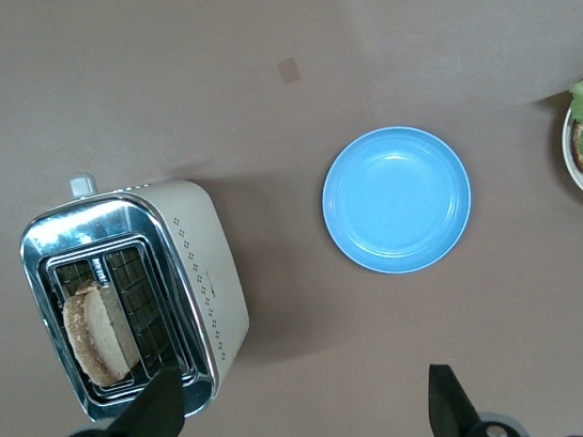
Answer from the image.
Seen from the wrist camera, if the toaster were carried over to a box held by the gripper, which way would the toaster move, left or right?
Right
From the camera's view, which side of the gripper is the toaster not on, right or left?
Right
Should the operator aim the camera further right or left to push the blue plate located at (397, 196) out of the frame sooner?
Left
